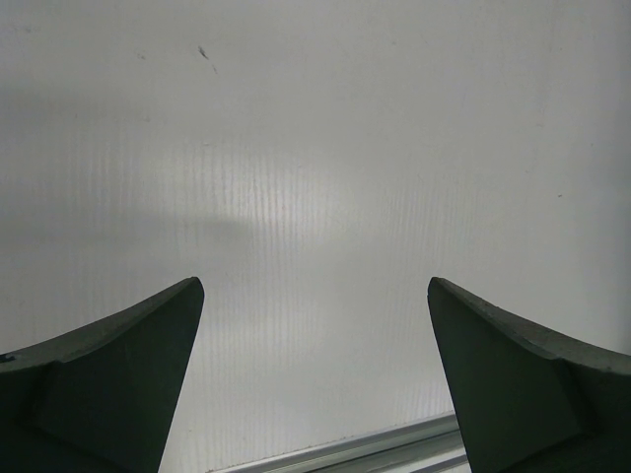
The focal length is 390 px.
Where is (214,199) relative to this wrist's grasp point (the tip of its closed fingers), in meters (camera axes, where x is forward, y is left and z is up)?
(0.090, 0.056, 0.045)

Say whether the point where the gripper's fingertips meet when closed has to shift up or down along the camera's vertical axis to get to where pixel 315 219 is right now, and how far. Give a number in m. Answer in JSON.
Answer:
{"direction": "up", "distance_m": 0.035}

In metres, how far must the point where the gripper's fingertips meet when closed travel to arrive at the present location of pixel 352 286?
0.14

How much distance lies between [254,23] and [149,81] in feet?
0.24

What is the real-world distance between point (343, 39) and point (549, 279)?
311mm

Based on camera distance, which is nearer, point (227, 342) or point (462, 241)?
point (227, 342)

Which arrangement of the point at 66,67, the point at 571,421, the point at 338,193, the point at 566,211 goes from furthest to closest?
the point at 566,211 → the point at 338,193 → the point at 66,67 → the point at 571,421

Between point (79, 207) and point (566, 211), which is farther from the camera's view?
point (566, 211)

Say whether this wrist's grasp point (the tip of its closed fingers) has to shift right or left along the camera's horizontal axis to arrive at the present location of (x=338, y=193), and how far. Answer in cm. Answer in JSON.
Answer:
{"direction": "right", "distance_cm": 2.4}

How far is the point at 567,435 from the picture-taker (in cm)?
6.5

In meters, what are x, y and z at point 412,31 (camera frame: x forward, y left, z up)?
(0.276, -0.078, 0.157)

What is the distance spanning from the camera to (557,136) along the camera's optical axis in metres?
0.36

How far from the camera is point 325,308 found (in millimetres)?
282

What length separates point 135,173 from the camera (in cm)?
22.0

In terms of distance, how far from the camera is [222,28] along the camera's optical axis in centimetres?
22.6

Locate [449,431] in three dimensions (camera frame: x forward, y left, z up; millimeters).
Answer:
(364, -138, -181)

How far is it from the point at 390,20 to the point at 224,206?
0.18 m

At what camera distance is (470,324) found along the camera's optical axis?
10.6 cm

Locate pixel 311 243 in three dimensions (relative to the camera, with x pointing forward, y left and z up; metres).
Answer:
(0.270, -0.003, 0.000)

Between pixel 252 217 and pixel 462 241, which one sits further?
pixel 462 241

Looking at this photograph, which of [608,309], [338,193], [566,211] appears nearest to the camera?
[338,193]

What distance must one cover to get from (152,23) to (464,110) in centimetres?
23.5

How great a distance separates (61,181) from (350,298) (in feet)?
0.65

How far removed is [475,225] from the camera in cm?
33.0

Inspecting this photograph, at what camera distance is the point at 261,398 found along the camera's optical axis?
273 mm

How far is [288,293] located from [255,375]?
6.2 cm

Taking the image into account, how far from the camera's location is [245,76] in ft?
0.77
